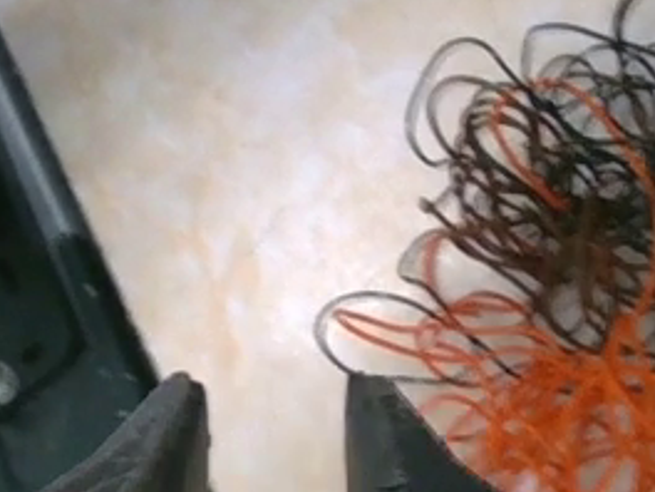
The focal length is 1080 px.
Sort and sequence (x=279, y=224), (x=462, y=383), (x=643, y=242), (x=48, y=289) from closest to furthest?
(x=643, y=242) → (x=462, y=383) → (x=279, y=224) → (x=48, y=289)

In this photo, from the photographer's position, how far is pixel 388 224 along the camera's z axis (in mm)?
346

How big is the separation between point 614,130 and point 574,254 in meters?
0.036

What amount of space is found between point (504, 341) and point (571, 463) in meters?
0.041

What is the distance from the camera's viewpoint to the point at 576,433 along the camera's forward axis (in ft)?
0.966

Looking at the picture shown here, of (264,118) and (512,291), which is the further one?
(264,118)

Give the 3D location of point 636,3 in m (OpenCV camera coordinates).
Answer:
(0.093, -0.073, 0.326)

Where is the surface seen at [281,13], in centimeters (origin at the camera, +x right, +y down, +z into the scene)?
(-1.7, -8.4, 38.8)

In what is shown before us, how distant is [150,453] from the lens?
4.23 inches

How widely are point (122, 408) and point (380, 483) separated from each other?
283mm

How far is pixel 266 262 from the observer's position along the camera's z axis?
363 mm

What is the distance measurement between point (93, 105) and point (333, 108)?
0.107 meters

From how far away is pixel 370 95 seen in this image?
0.361 m

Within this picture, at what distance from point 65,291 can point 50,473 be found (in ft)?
0.217

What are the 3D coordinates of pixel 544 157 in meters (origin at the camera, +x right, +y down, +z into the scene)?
(0.063, -0.025, 0.312)

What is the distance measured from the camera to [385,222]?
0.346m

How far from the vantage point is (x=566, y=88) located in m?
0.324

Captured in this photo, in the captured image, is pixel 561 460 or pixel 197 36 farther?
pixel 197 36

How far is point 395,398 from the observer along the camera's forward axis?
0.130m

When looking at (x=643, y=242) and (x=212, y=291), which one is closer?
(x=643, y=242)

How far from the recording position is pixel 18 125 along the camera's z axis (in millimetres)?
431

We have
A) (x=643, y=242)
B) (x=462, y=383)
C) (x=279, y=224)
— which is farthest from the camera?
(x=279, y=224)

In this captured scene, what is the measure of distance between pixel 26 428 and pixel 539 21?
9.00 inches
